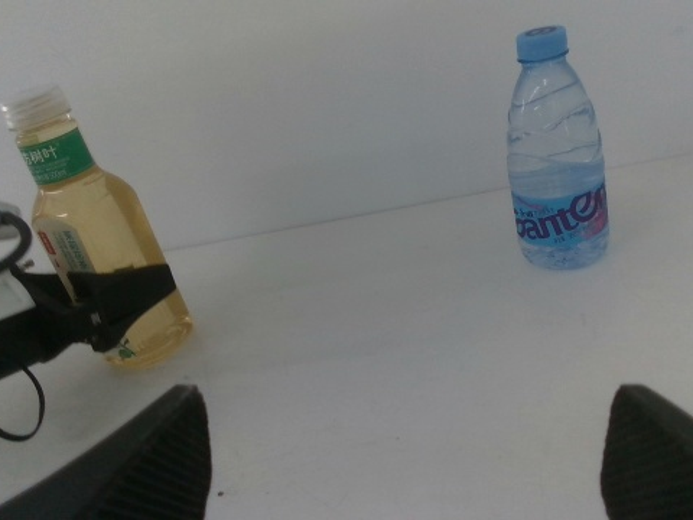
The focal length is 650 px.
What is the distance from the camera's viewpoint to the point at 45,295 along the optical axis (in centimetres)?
39.9

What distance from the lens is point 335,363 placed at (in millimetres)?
432

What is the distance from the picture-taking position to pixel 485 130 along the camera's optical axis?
0.587 m

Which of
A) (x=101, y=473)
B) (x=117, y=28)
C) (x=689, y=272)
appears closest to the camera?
(x=101, y=473)

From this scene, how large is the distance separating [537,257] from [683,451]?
39.0 cm

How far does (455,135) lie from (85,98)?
34.2 cm

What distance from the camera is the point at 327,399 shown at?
401 millimetres

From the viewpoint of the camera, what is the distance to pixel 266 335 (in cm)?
48.6

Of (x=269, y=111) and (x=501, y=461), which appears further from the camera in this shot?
(x=269, y=111)

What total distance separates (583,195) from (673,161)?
198mm

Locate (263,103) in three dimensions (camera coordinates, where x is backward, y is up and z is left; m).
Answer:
(-0.596, 0.142, 0.075)

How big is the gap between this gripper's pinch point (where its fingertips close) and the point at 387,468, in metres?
0.231

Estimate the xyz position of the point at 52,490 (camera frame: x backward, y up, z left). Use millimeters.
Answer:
(-82, -29, 36)

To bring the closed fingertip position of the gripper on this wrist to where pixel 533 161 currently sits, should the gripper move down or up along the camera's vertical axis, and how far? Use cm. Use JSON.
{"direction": "up", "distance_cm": 9.9}

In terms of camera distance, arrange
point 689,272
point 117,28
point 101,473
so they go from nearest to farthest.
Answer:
1. point 101,473
2. point 689,272
3. point 117,28

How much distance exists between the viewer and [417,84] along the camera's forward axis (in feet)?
1.880

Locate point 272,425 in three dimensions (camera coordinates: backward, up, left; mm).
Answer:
(-391, -99, 44)

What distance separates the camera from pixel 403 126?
1.946 feet

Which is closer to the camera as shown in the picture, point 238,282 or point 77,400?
point 77,400

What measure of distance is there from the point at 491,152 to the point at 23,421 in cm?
43.7

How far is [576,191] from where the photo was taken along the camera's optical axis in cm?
43.4

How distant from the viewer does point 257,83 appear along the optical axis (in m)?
0.587

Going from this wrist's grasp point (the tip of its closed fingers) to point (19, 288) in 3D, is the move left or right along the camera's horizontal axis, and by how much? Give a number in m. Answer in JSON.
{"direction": "left", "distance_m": 0.200}

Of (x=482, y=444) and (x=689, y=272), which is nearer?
(x=482, y=444)

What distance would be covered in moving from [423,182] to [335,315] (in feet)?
0.630

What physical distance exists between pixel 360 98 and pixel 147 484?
52.3cm

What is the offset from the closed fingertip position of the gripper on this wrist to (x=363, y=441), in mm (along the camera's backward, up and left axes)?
(-241, -67, 1)
